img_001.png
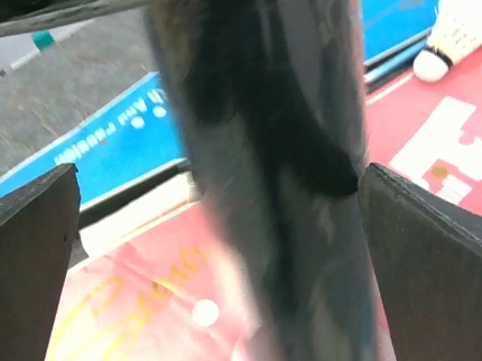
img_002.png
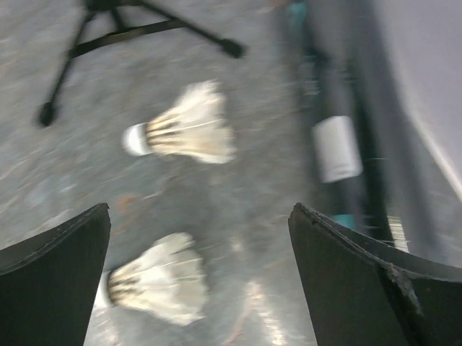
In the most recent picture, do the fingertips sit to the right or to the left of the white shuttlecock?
right

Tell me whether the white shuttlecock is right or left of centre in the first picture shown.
right

